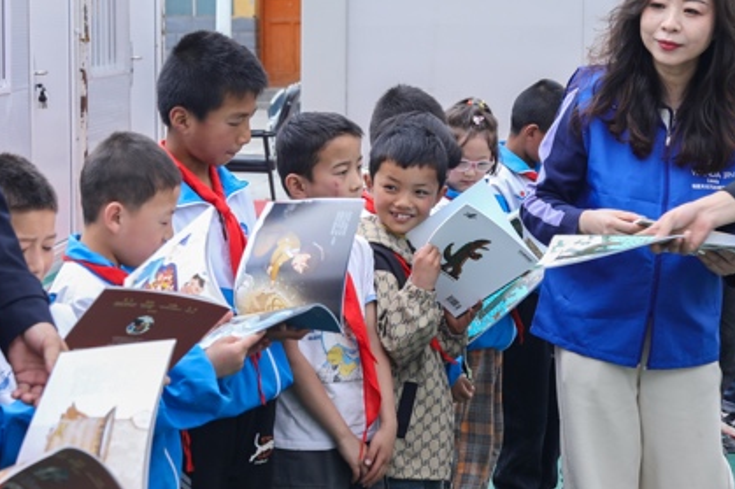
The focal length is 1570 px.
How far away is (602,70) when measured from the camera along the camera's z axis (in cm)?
397

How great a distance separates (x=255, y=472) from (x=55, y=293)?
567 millimetres

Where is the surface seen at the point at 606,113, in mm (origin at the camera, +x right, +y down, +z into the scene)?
(586, -323, 3863)

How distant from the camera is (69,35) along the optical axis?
10395 millimetres

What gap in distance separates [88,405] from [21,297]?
52 centimetres

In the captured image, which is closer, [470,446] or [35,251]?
[35,251]

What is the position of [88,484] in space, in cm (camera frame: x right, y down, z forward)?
(-33, 28, 185)

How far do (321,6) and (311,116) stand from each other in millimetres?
6043

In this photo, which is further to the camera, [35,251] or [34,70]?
[34,70]

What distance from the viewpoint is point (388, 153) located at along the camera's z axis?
3.69 metres

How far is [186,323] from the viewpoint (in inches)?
99.3

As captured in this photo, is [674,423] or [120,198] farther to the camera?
[674,423]

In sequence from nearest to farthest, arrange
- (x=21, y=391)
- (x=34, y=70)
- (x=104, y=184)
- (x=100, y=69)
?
(x=21, y=391) < (x=104, y=184) < (x=34, y=70) < (x=100, y=69)

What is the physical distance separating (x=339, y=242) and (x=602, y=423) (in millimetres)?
1107

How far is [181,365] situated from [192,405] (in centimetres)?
11

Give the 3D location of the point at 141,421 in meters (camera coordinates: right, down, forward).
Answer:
(-0.30, 0.24, 2.11)

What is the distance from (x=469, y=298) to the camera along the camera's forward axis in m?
3.66

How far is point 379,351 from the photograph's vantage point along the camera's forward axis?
3.59 m

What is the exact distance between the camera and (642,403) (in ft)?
12.7

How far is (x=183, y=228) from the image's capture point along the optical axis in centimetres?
338

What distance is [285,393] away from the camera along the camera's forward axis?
3.44 metres

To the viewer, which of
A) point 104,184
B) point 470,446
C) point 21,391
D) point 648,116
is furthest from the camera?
point 470,446

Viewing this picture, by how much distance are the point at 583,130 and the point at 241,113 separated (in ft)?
3.01
